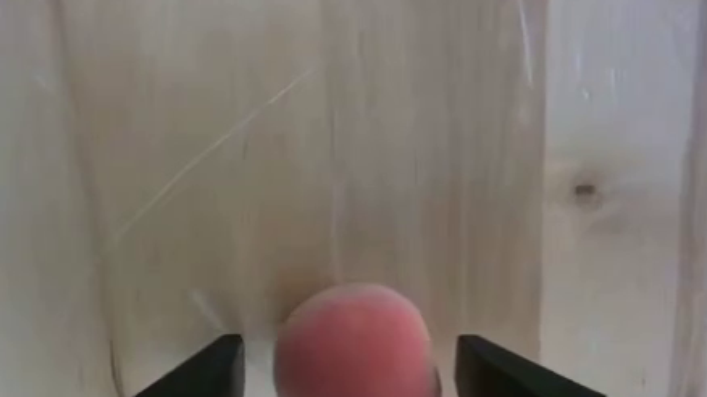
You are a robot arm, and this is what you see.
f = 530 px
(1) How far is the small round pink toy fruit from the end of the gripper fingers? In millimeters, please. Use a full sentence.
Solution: The distance from the fingertips to the small round pink toy fruit is 18 mm.
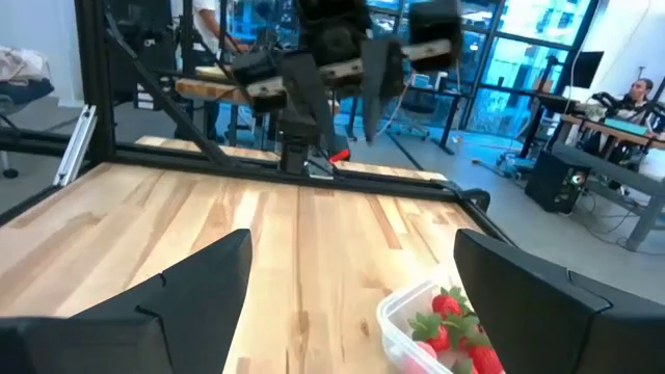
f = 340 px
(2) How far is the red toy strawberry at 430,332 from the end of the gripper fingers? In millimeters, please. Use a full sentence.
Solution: The distance from the fingertips to the red toy strawberry at 430,332 is 276 mm.
